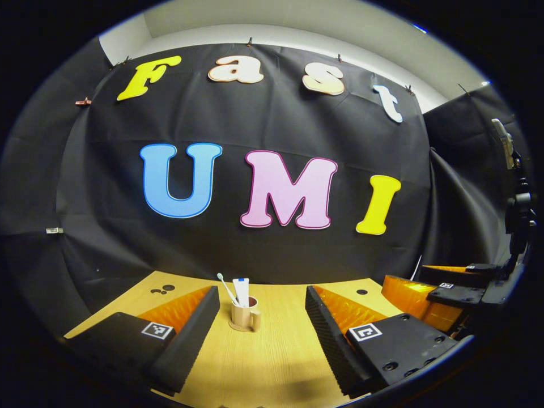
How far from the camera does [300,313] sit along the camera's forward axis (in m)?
0.518

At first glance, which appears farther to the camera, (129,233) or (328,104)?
(328,104)

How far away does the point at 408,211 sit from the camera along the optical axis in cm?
73.8

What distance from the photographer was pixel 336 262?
28.63 inches

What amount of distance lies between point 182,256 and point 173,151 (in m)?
0.471

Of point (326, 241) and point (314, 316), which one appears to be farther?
point (326, 241)

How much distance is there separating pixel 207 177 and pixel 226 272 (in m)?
0.444

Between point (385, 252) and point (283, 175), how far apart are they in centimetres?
66.6

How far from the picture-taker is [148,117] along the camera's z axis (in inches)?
20.80

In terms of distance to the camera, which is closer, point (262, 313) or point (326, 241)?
point (262, 313)

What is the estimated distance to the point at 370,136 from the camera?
0.677 meters

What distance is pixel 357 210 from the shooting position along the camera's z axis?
705mm

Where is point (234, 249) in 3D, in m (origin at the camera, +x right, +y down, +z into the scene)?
(-0.144, 0.199, 0.666)

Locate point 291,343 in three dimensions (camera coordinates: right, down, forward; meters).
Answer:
(0.060, 0.434, 0.354)

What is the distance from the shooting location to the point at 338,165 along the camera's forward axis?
0.675 metres

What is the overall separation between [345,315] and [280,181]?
0.579 meters

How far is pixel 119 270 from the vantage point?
1.715 feet
